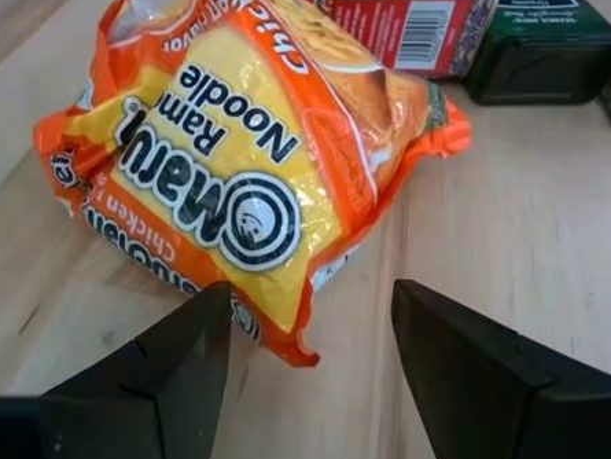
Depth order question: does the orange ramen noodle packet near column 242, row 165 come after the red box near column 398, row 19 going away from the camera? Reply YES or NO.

NO

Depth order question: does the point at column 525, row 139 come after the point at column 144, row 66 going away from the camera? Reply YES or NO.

YES

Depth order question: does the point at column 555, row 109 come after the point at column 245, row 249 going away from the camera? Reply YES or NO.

YES

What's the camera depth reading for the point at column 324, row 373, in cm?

12.4 centimetres

